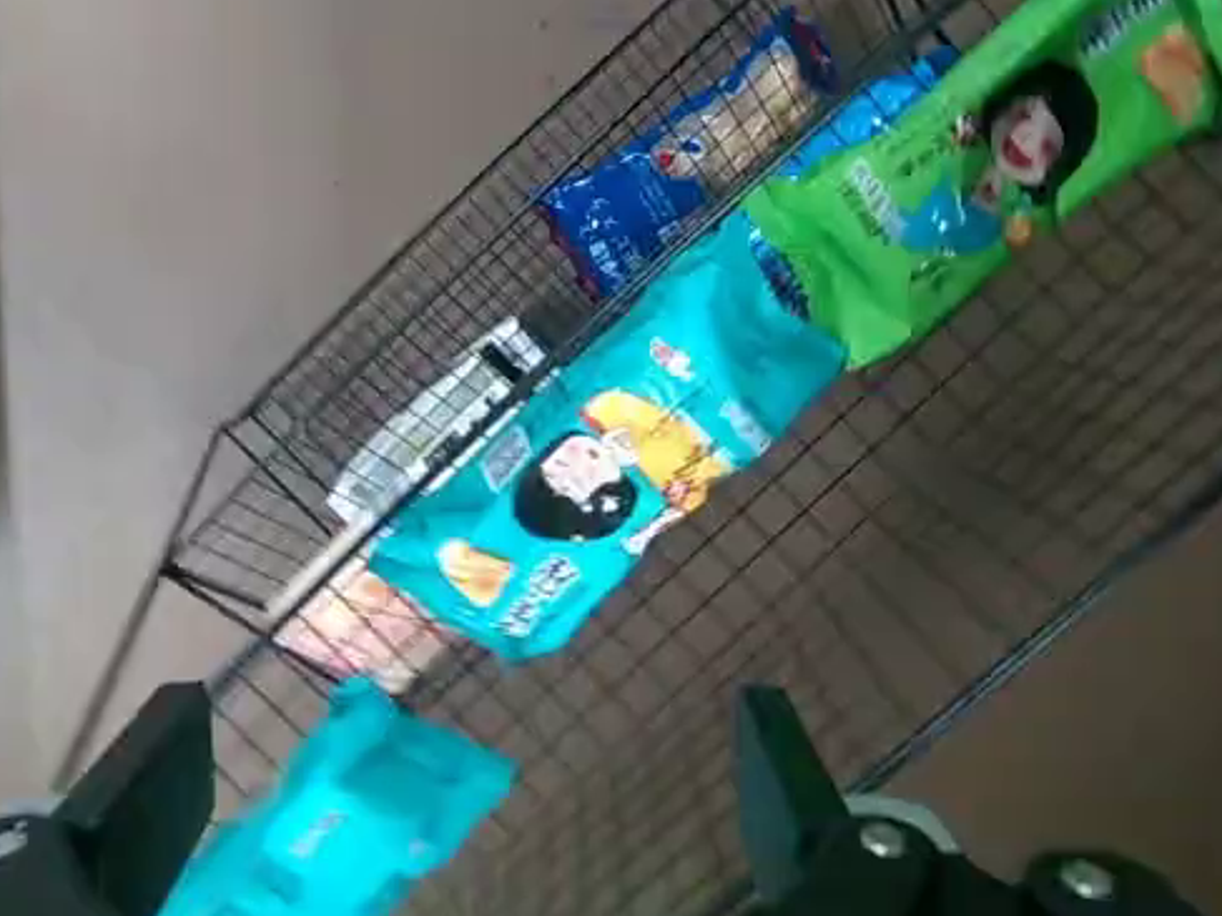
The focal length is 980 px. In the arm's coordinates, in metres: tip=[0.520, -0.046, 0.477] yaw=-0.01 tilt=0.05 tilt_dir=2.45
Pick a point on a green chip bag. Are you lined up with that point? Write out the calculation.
Green chip bag: at (1007, 129)
Where the gripper would land: (512, 552)
Offset right in the picture ≈ 0.115 m
Offset up in the picture ≈ 0.100 m
Picture right, in the arm's axes = (cos(yaw), sin(yaw)) = (cos(-0.01), sin(-0.01)) = (1.000, -0.010)
Picture up, in the arm's axes = (-sin(yaw), cos(yaw)) = (0.010, 1.000)
Move = offset right * picture right + offset up * picture up = 0.115 * (1.000, -0.010) + 0.100 * (0.010, 1.000) = (0.116, 0.099) m
Goal = tip + move = (0.520, -0.046) + (0.116, 0.099) = (0.636, 0.053) m
Length of the move = sqrt(0.116^2 + 0.099^2) = 0.153 m
Lined up (within 0.02 m)? 0.153 >= 0.02, so no
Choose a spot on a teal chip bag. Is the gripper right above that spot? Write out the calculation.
Teal chip bag: at (605, 470)
Where the gripper would land: (512, 552)
Offset right in the picture ≈ 0.023 m
Offset up in the picture ≈ 0.020 m
Picture right, in the arm's axes = (cos(yaw), sin(yaw)) = (cos(-0.01), sin(-0.01)) = (1.000, -0.010)
Picture up, in the arm's axes = (-sin(yaw), cos(yaw)) = (0.010, 1.000)
Move = offset right * picture right + offset up * picture up = 0.023 * (1.000, -0.010) + 0.020 * (0.010, 1.000) = (0.023, 0.020) m
Goal = tip + move = (0.520, -0.046) + (0.023, 0.020) = (0.543, -0.026) m
Length of the move = sqrt(0.023^2 + 0.020^2) = 0.030 m
Lined up (within 0.02 m)? 0.030 >= 0.02, so no
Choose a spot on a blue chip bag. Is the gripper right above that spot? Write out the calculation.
Blue chip bag: at (693, 169)
Where the gripper would land: (512, 552)
Offset right in the picture ≈ 0.085 m
Offset up in the picture ≈ 0.127 m
Picture right, in the arm's axes = (cos(yaw), sin(yaw)) = (cos(-0.01), sin(-0.01)) = (1.000, -0.010)
Picture up, in the arm's axes = (-sin(yaw), cos(yaw)) = (0.010, 1.000)
Move = offset right * picture right + offset up * picture up = 0.085 * (1.000, -0.010) + 0.127 * (0.010, 1.000) = (0.086, 0.126) m
Goal = tip + move = (0.520, -0.046) + (0.086, 0.126) = (0.606, 0.080) m
Length of the move = sqrt(0.086^2 + 0.126^2) = 0.153 m
Lined up (within 0.02 m)? 0.153 >= 0.02, so no
